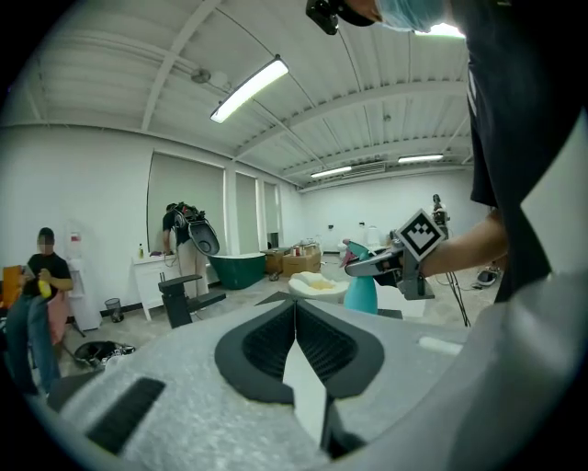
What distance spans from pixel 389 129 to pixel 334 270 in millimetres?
3370

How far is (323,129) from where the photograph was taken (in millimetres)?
2335

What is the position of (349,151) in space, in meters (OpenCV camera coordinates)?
(1.404, -2.095, 3.122)

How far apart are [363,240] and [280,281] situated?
305.2cm

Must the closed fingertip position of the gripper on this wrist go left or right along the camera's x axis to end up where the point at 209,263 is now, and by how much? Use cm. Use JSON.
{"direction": "left", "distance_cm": 165.4}

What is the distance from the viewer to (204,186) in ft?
8.285

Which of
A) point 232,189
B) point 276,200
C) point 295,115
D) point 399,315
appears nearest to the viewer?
point 399,315

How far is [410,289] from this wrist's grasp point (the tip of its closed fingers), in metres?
0.234

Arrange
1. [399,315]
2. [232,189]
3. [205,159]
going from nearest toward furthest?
[399,315] → [205,159] → [232,189]

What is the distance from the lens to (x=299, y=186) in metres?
5.138

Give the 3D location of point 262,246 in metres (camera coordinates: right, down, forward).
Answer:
(-0.911, 0.392, 3.827)

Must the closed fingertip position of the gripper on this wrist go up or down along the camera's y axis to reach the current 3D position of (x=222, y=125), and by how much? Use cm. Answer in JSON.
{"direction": "up", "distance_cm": 197.6}

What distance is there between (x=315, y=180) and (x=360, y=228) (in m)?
2.317

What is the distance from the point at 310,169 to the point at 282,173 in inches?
36.20

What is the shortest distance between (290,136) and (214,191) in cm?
201.1

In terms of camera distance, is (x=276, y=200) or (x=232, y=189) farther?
(x=276, y=200)

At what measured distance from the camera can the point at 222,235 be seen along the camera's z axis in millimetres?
2902

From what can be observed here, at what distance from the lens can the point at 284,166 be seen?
3.989 m

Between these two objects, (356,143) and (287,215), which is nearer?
(356,143)

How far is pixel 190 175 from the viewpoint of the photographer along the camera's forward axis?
2252mm

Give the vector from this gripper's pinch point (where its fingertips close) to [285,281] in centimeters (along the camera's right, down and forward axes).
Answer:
(-20.3, 95.7, 265.7)

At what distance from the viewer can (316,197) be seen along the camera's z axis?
501.6 centimetres

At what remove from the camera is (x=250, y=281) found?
8.704 ft

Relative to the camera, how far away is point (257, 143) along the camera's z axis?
7.976 feet

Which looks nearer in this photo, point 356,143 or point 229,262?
point 229,262

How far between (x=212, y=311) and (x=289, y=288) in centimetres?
117.4

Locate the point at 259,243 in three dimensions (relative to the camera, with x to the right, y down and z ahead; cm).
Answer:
(-98.5, 28.8, 381.0)
